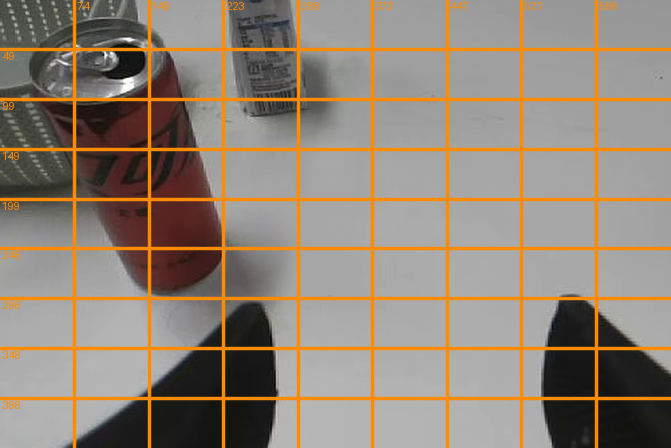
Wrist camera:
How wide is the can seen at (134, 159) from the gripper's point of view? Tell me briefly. The can seen at (134, 159) is approximately 2.1in in width.
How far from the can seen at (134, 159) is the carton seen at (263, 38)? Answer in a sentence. The 3D distance between the carton seen at (263, 38) and the can seen at (134, 159) comes to 5.9in.
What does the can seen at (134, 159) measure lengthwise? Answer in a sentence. The object referred to as the can seen at (134, 159) is roughly 5.7in long.
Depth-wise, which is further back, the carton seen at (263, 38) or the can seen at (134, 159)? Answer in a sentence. Between the can seen at (134, 159) and the carton seen at (263, 38), the one that lies farther from the camera is the carton.
